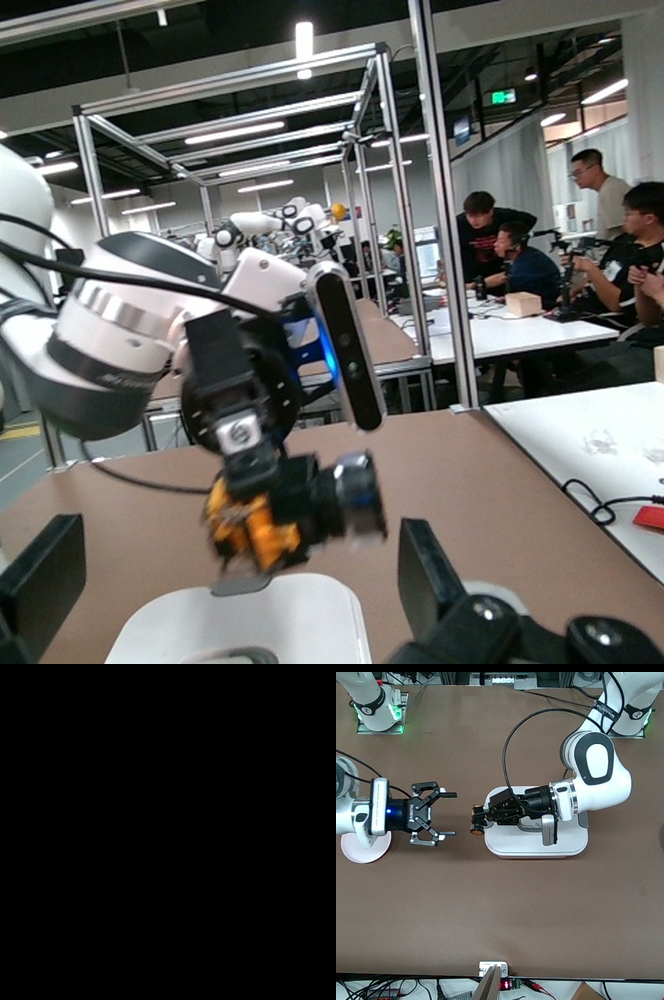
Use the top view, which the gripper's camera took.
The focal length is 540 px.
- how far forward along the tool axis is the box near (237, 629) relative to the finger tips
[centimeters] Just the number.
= 29.9
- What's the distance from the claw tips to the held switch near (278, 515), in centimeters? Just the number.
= 15.4
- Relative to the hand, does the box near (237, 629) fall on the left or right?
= left
